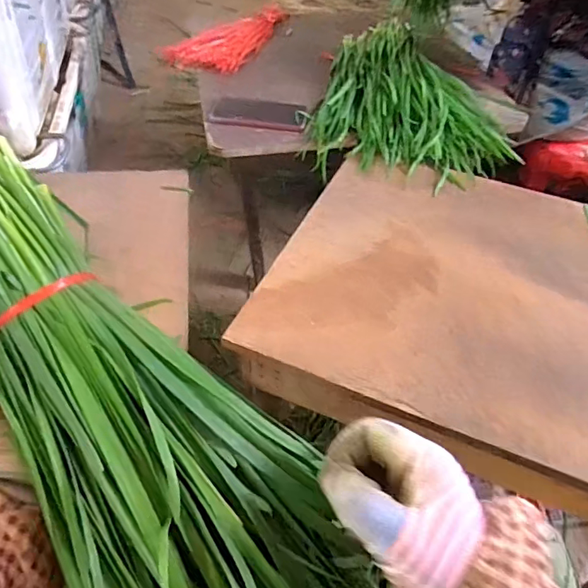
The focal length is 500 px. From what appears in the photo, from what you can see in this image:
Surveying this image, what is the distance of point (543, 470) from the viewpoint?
1.637 ft

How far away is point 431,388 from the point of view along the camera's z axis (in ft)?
1.775

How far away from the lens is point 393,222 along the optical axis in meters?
0.715

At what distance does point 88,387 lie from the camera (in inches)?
10.78

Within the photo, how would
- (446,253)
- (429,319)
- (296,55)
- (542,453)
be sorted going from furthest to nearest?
(296,55)
(446,253)
(429,319)
(542,453)

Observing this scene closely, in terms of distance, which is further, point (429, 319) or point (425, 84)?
point (425, 84)

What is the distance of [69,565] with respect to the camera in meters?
0.255

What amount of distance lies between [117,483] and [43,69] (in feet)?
3.123

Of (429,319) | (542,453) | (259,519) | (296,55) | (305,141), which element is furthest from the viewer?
(296,55)

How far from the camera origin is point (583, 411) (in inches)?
20.86

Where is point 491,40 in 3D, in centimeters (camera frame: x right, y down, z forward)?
(37.9, -48.7, 96.3)

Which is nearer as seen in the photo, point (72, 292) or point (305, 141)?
point (72, 292)

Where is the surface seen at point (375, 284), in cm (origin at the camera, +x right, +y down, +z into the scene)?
(10.4, -1.2, 64.2)

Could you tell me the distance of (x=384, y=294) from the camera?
0.634 m

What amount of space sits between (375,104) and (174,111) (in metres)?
1.073

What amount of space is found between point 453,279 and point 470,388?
0.533 feet

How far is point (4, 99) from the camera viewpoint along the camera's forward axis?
0.821m

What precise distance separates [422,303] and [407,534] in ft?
1.346

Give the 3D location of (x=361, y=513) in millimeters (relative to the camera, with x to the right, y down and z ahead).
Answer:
(33, 109, 249)

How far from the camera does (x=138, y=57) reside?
188.4 centimetres

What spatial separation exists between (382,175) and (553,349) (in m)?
0.381

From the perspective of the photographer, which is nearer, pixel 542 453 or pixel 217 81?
pixel 542 453

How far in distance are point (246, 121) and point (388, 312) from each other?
0.477 m
